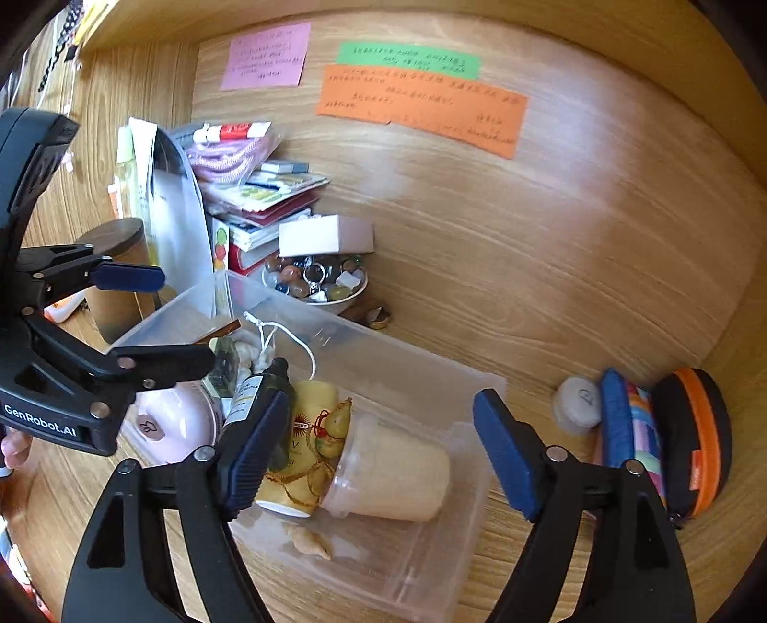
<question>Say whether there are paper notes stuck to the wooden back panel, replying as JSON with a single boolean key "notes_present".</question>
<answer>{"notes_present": true}</answer>
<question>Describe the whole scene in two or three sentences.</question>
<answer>A black gripper with blue pads reaches over a clear plastic bin on a wooden surface, with a dark bottle, a translucent cup and various small items inside the bin. Behind it are a stack of books and papers, a white box and a bowl of round beads or stones, with pink, green and orange notes on the wood panel above. To the right sit a round white container and two zippered cases, one blue and multicoloured and the other black and orange.</answer>
<question>More than 23 mm wide: is that true of the small white box located at [326, 235]?</question>
<answer>Yes</answer>
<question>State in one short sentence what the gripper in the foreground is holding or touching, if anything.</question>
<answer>The gripper's jaws are open and it doesn't appear to be holding anything.</answer>
